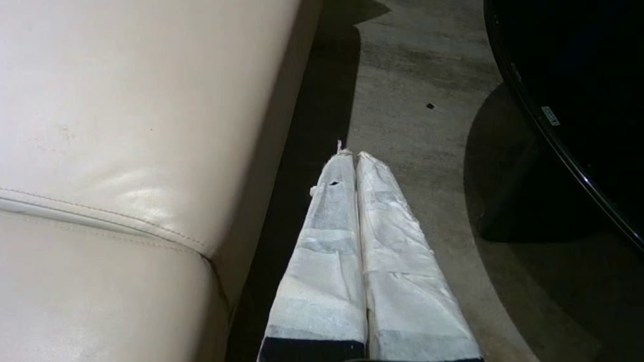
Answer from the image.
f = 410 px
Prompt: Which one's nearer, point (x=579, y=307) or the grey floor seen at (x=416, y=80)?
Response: It's point (x=579, y=307).

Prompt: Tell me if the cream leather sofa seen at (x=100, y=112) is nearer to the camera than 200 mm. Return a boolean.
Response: false

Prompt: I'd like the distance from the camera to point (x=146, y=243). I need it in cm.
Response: The camera is 31 cm from point (x=146, y=243).

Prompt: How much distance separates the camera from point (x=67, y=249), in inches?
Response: 12 in from the camera.

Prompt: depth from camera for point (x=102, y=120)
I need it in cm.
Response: 36 cm or so.

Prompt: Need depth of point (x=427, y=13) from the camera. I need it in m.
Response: Roughly 1.21 m from the viewpoint.

